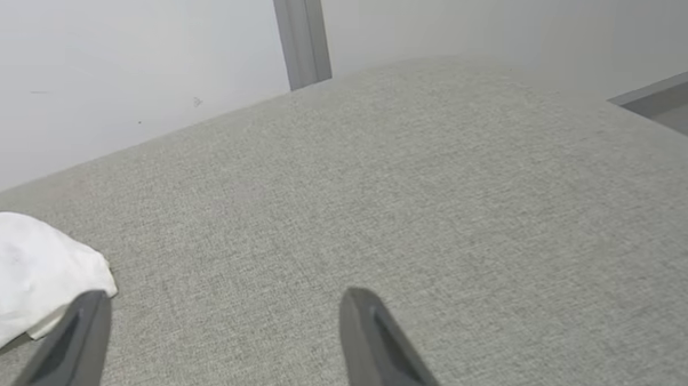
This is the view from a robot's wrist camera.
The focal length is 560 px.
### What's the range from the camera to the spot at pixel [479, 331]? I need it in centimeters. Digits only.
22.5

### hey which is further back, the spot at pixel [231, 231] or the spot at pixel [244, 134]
spot at pixel [244, 134]

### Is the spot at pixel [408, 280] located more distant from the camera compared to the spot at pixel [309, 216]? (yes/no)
no

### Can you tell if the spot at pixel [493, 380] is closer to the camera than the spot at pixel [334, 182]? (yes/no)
yes

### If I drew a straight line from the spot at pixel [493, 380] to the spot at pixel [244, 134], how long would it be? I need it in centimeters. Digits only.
23.2

